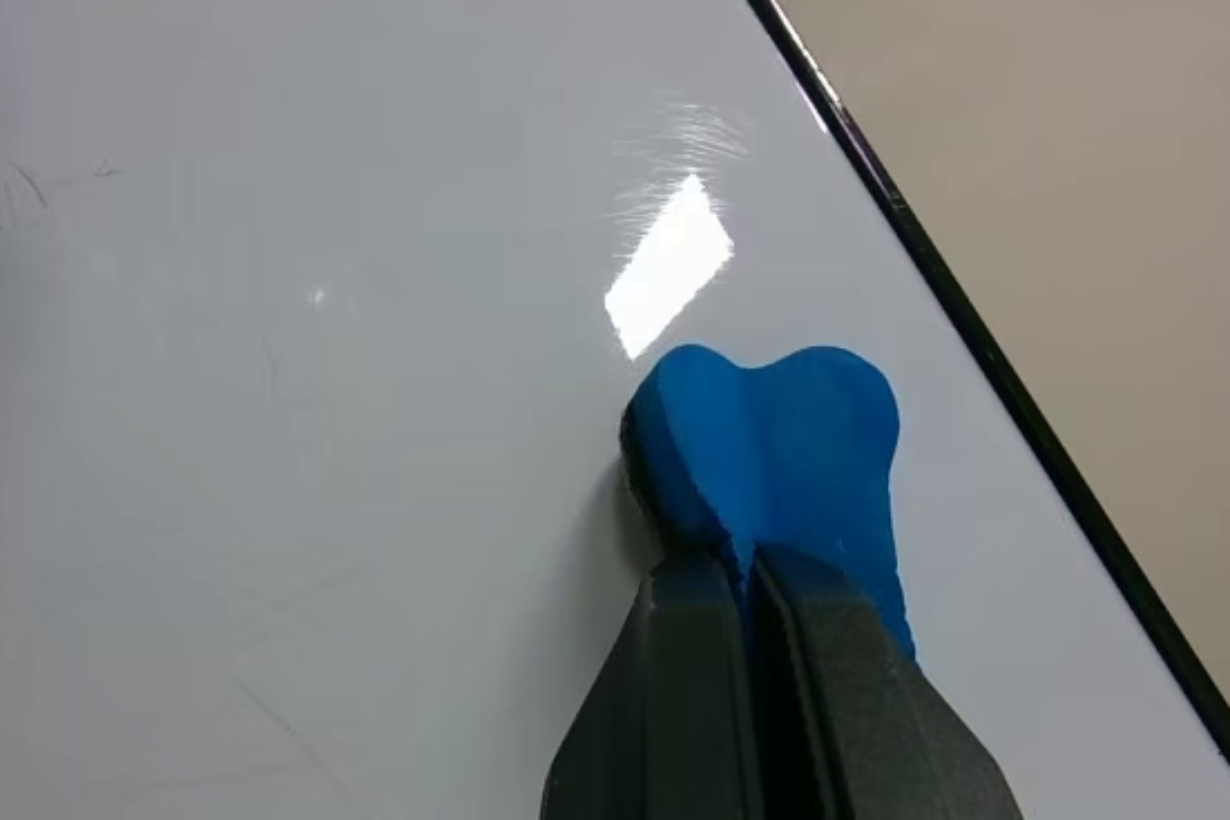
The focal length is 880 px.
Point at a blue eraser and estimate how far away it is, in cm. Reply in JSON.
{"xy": [773, 452], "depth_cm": 10.9}
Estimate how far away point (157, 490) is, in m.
0.118
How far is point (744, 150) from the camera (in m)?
0.150
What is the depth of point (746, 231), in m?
0.144
